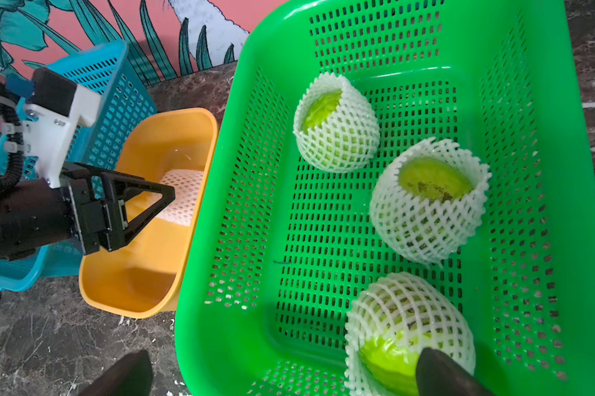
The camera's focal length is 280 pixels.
the green basket at (447, 39) distance (gripper tips): 33 centimeters
